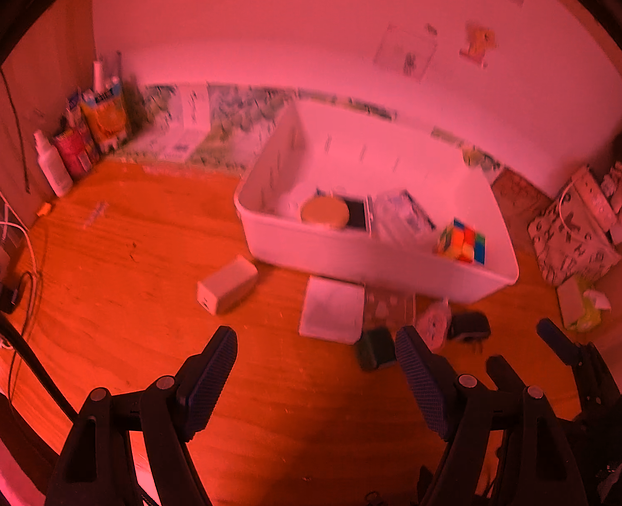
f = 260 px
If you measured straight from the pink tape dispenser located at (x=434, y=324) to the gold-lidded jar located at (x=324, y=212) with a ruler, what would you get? roughly 17.8 centimeters
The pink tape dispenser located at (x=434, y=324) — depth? Depth: 25.8 centimeters.
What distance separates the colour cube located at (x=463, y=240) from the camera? It's roughly 28.0 centimeters from the lens.
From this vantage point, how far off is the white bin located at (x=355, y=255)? Around 23.6 centimeters.
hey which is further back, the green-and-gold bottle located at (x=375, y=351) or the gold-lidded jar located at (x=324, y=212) The gold-lidded jar is the farther one.
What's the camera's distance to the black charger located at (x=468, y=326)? It's about 25.5 centimeters away.
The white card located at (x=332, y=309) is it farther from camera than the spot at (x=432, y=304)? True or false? false
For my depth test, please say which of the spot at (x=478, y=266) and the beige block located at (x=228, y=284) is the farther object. The spot at (x=478, y=266).
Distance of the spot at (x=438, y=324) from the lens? Around 25.9 centimeters.
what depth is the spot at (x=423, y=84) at Close to 28.9 centimeters.
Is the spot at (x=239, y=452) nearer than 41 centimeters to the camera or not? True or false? true
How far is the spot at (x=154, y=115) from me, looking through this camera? 38.7 centimeters, roughly.
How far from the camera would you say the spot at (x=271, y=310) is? Approximately 25.8 centimeters.
